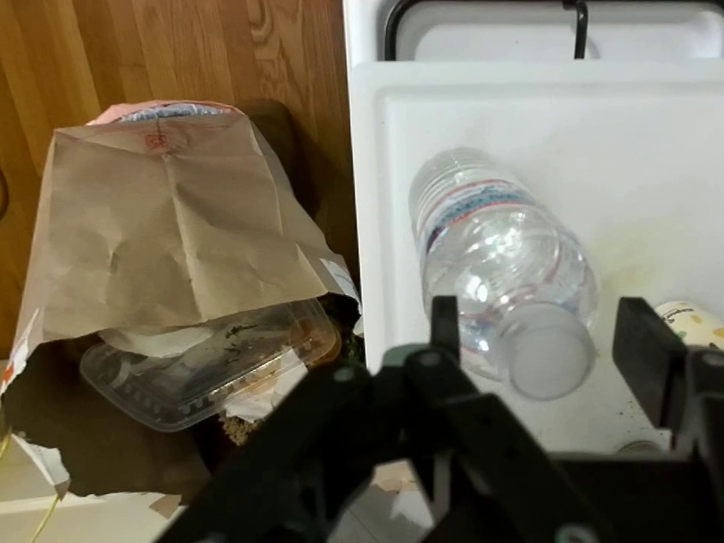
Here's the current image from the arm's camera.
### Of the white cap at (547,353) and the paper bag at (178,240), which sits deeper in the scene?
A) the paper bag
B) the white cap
A) the paper bag

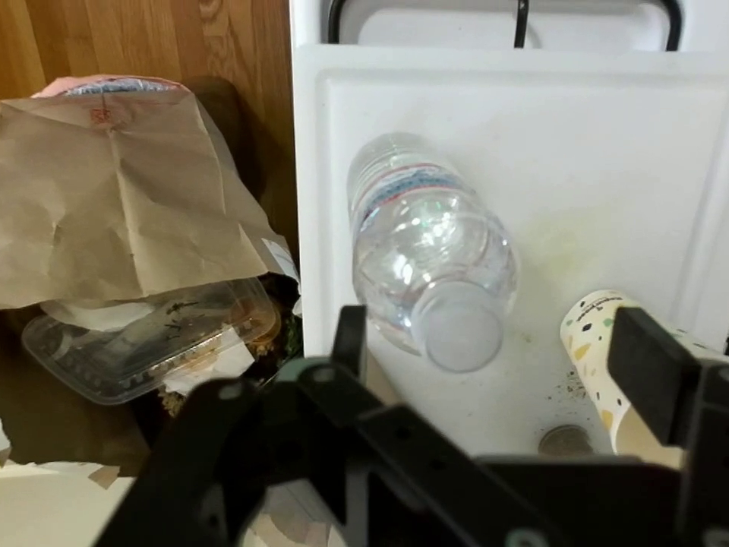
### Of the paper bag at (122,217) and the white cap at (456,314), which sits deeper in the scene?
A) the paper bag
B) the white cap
A) the paper bag

